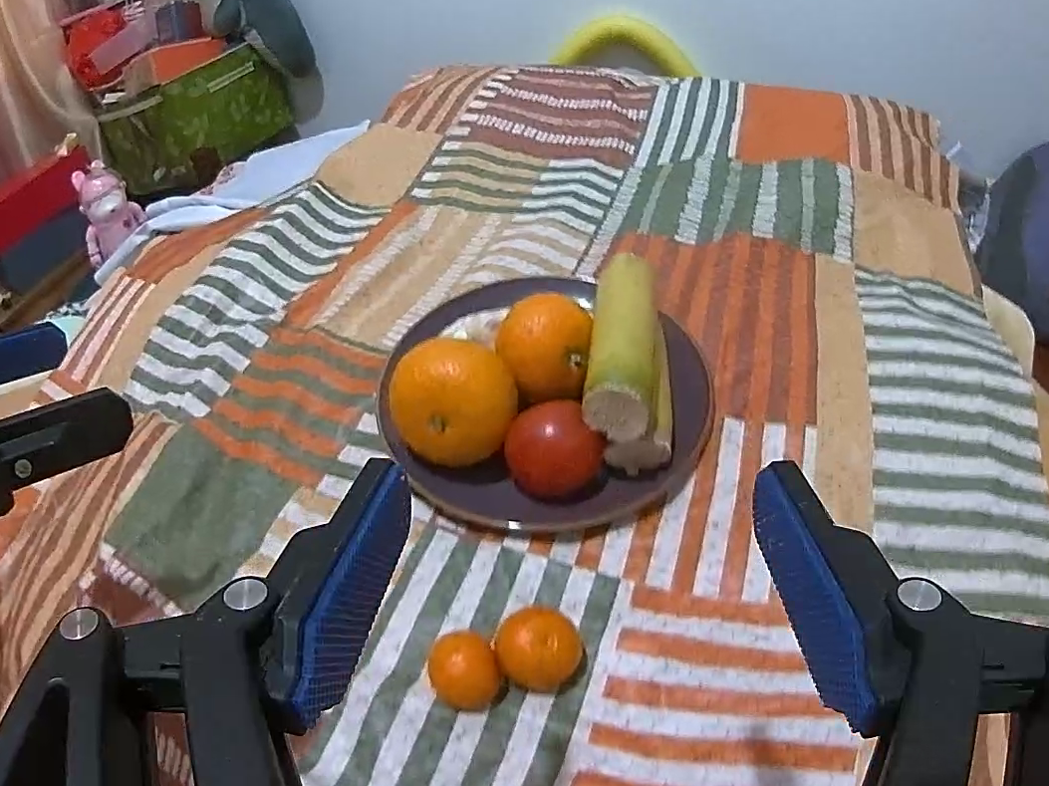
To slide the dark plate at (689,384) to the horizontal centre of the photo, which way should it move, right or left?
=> Left
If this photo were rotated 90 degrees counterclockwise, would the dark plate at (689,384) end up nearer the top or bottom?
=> Top
